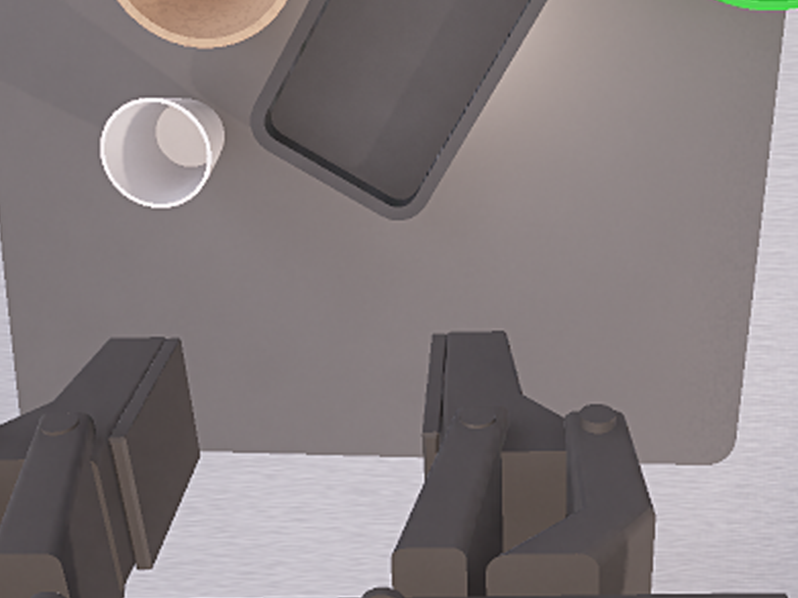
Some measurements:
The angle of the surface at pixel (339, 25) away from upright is 90 deg.
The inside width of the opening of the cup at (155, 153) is 4.4 cm.
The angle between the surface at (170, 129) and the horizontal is 0 deg.
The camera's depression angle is 72 deg.
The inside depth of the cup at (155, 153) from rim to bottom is 5.2 cm.
